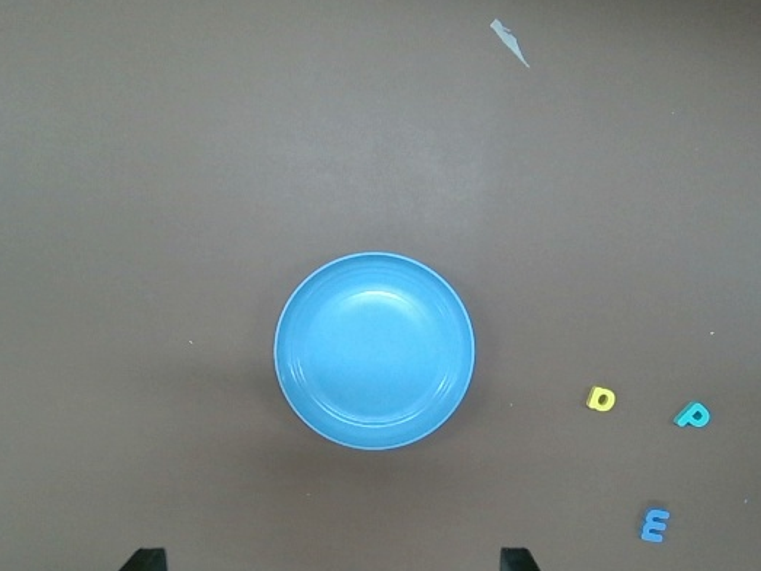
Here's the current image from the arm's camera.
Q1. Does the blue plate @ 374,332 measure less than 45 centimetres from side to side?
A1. Yes

